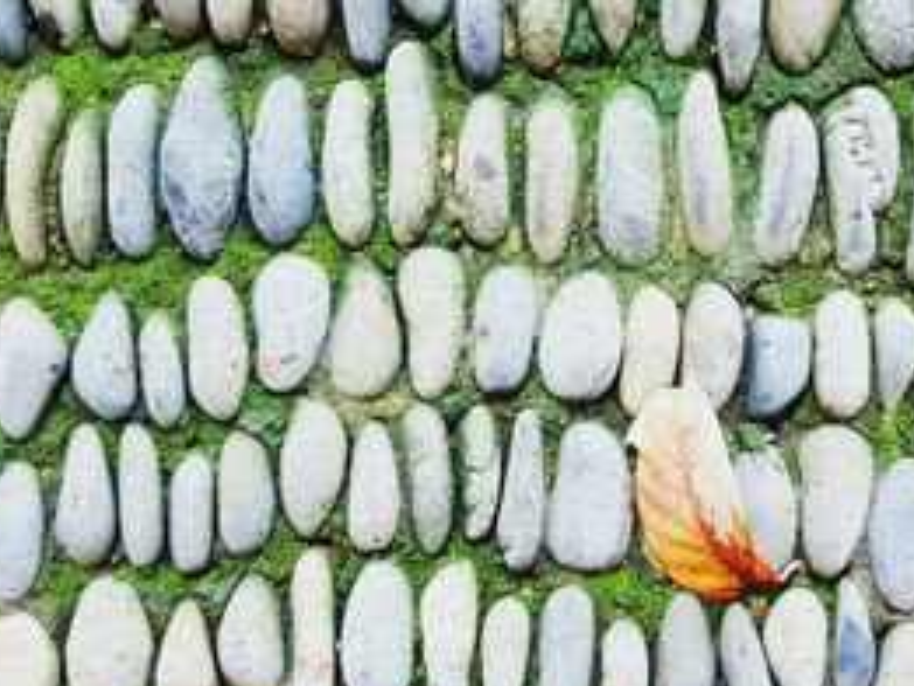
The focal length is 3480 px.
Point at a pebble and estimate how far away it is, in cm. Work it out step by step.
Location: (201, 159)
Edges: (201, 257), (204, 57)
Span in pixels = √((204 - 201)² + (257 - 57)²) = 200 px
Physical span ≈ 7.5 cm
Depth = focal length · physical span / span in pixels = 3480 · 7.5 / 200 = 130.5 cm
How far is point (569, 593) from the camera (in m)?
1.293
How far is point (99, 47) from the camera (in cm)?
133.2
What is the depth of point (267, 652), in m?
1.295
